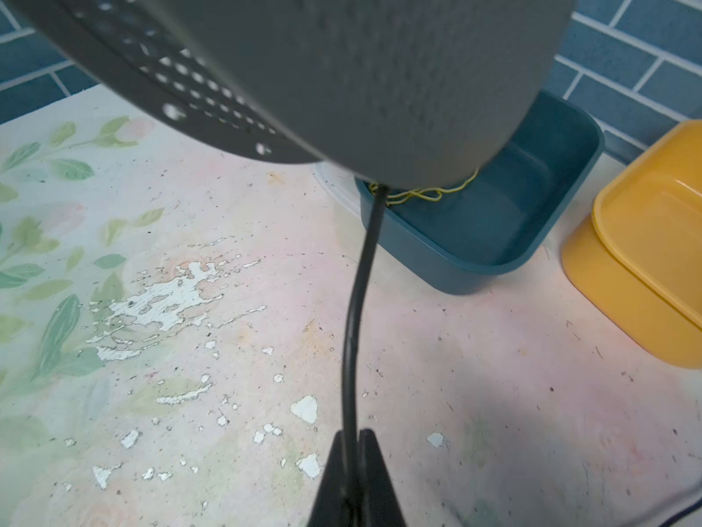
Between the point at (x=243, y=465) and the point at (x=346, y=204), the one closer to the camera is the point at (x=243, y=465).
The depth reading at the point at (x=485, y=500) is 20.1 cm.
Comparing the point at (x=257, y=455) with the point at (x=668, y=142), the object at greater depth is the point at (x=668, y=142).
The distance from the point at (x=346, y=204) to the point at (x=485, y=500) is 26.5 cm.
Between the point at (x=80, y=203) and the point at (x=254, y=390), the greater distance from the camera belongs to the point at (x=80, y=203).
